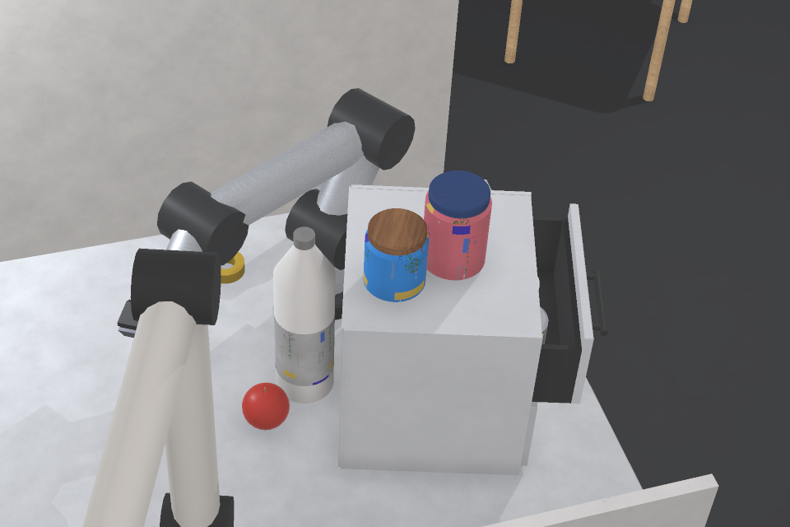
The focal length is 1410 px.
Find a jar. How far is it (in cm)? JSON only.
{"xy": [396, 255], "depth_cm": 180.4}
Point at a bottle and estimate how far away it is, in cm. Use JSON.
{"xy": [304, 320], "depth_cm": 198.9}
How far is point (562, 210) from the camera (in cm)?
334.6
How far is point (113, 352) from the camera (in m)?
2.175
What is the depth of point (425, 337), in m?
1.833
